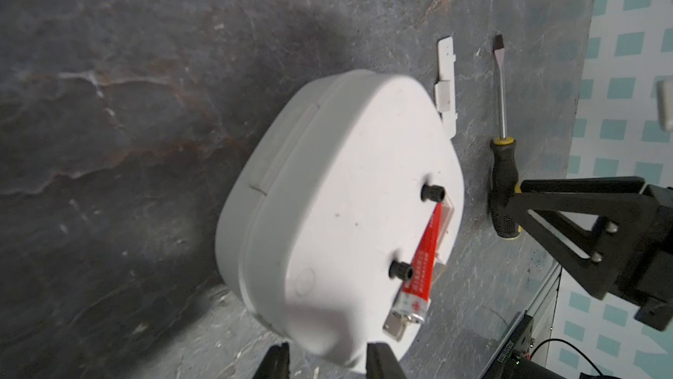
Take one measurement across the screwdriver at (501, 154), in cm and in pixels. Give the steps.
Physical size ≈ 15.5 cm
Opposite edges: (495, 35), (506, 238)
Size in the image = √((506 − 495)² + (238 − 35)²) = 203 px
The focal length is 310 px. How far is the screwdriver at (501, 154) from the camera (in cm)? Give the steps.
Distance = focal length × physical size / size in the image = 310 × 15.5 / 203 = 23.7 cm
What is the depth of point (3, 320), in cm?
7.0
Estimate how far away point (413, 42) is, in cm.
16.0
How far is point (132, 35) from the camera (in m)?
0.08
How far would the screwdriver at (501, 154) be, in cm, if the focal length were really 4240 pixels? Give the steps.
Distance = focal length × physical size / size in the image = 4240 × 15.5 / 203 = 323.7 cm
